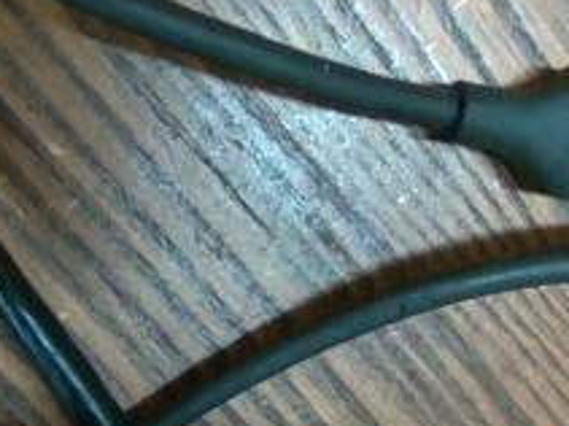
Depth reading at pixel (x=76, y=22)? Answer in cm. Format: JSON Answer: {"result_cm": 9.4}
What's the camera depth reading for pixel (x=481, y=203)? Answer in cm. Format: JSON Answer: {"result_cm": 10.9}
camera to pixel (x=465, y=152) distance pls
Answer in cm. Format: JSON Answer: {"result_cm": 10.8}
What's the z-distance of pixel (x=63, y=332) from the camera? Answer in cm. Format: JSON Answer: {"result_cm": 9.6}
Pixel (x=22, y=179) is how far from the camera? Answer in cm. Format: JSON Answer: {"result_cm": 9.4}
